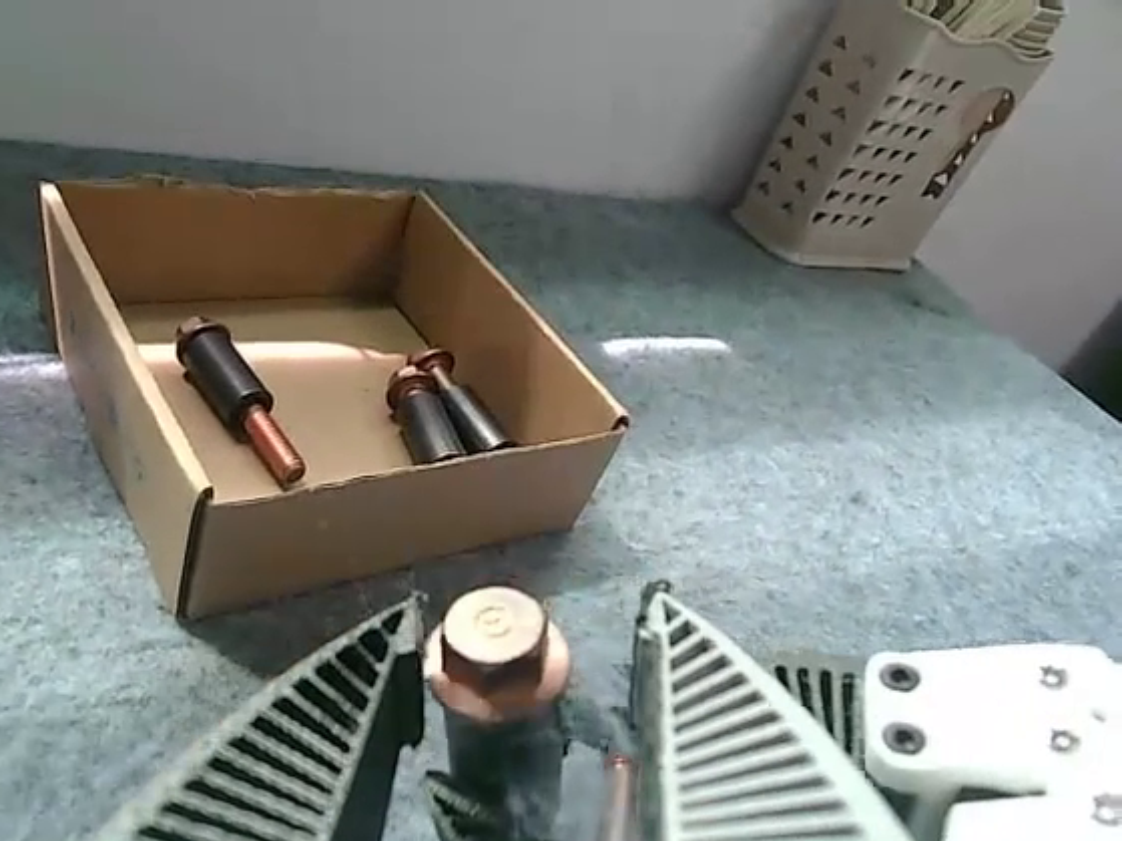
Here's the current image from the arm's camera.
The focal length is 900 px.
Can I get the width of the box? The box measures 160 millimetres across.
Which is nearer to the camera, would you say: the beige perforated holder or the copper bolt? When the beige perforated holder and the copper bolt are compared by distance to the camera, the closer is the copper bolt.
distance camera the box The distance between the lens and the box is 271 millimetres.
